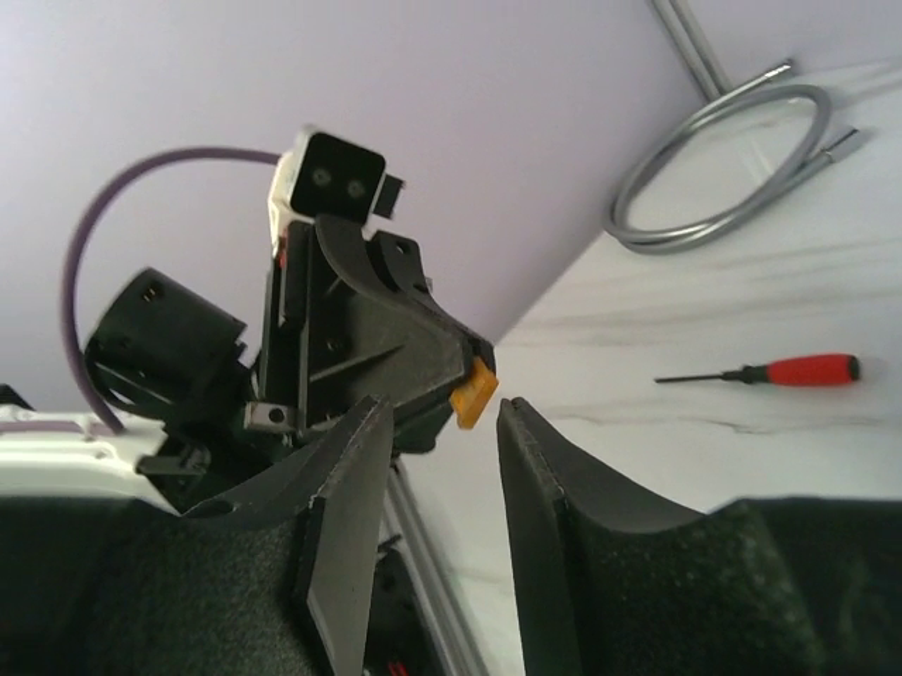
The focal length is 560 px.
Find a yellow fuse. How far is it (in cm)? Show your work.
Pixel: (471, 397)
Edge pixels: (456, 420), (488, 368)
Apparent size = sqrt((488 - 456)^2 + (420 - 368)^2) = 61 px
Actual size ≈ 1.8 cm
Depth = focal length * actual size / apparent size = 560 * 1.8 / 61 = 16.5 cm
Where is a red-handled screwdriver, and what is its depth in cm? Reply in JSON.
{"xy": [819, 369], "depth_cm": 39.2}
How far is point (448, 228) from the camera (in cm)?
74.0
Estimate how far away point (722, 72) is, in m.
0.778
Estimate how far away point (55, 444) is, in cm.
34.8
